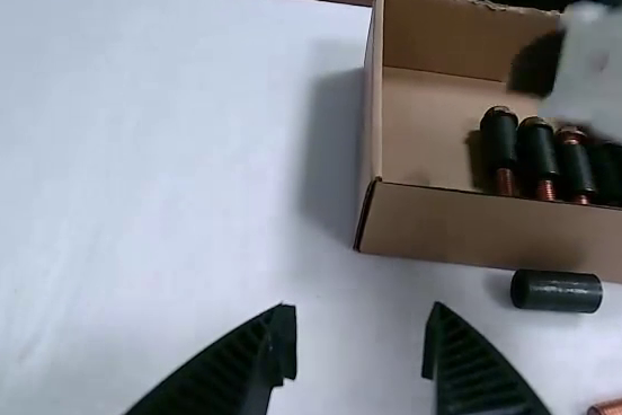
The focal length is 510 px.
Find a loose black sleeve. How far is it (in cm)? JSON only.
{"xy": [556, 291], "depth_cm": 22.7}
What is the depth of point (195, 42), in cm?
35.4
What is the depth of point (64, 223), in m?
0.246
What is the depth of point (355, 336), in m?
0.222
